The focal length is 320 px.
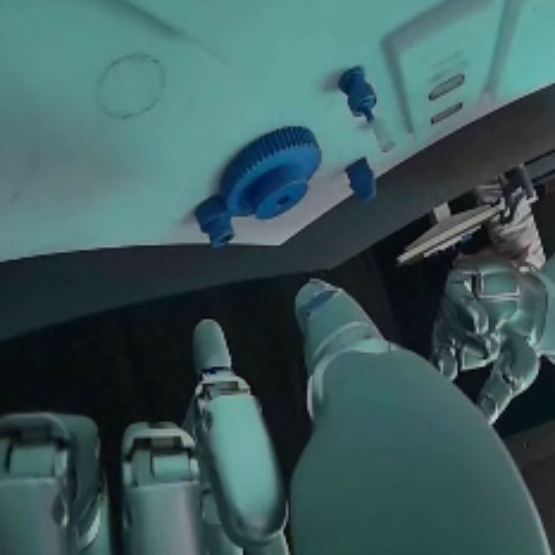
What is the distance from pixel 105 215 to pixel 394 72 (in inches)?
6.01

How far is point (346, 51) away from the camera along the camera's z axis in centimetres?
13.1

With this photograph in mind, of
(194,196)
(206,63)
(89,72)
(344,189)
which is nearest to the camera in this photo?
(89,72)

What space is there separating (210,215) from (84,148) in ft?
0.30

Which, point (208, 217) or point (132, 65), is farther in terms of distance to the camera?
point (208, 217)

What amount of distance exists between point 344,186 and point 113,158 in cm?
21.2

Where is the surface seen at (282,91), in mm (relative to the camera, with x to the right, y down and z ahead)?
(2, -67, 140)

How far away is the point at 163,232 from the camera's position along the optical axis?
20.1 cm

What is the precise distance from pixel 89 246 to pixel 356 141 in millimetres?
175

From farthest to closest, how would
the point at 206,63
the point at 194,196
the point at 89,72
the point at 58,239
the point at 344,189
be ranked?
the point at 344,189
the point at 194,196
the point at 58,239
the point at 206,63
the point at 89,72

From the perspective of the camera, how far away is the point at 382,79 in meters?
0.16

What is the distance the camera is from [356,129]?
202 millimetres

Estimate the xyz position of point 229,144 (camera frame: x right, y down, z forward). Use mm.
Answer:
(-23, -54, 158)

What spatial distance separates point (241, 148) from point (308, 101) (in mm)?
38

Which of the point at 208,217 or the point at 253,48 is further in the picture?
the point at 208,217

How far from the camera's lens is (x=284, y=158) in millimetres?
169

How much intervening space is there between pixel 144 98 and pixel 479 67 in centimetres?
17.9

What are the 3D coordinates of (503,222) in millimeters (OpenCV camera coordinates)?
(1153, -297, 1447)

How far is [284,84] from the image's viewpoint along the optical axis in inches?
5.37

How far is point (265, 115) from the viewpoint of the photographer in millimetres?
151

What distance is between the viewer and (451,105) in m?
0.20

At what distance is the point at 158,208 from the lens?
174mm
